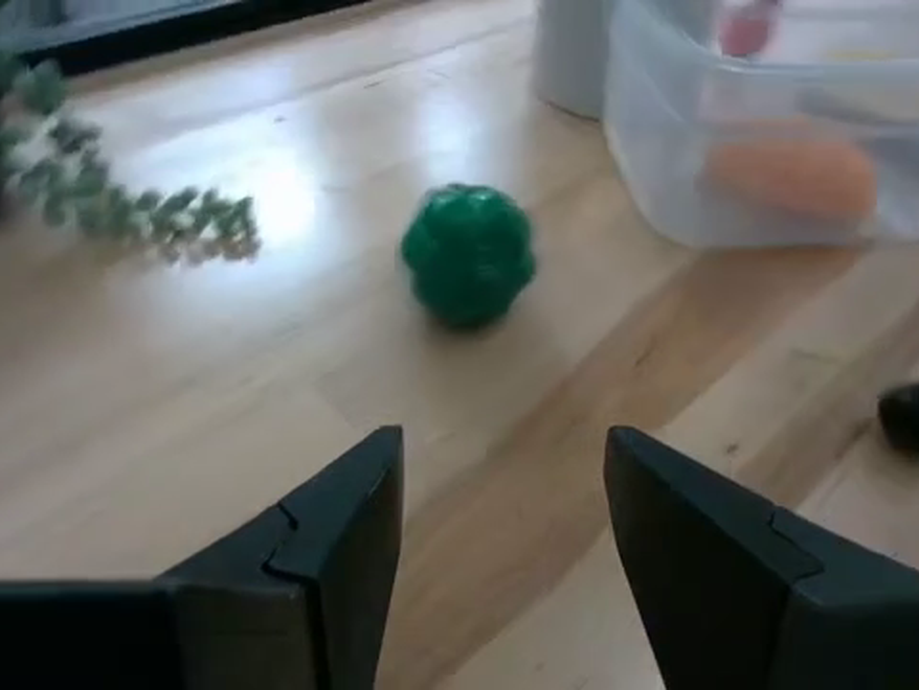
the green ball near 470,250 grasp width: 44 mm.
the tupperware near 820,115 camera range: 210 mm.
measured distance the green ball near 470,250 to the tupperware near 820,115: 129 mm.
